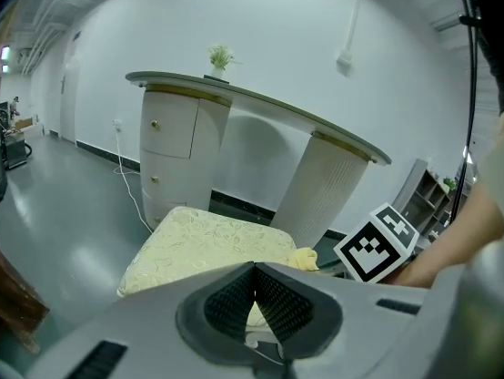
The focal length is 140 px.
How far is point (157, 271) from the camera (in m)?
0.18
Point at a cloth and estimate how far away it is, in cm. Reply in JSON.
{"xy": [304, 258], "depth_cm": 25.3}
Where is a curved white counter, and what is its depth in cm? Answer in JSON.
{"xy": [258, 103], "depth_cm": 37.3}
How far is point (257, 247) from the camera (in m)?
0.29
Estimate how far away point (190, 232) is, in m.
0.27
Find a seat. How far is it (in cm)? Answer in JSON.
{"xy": [205, 243], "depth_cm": 25.7}
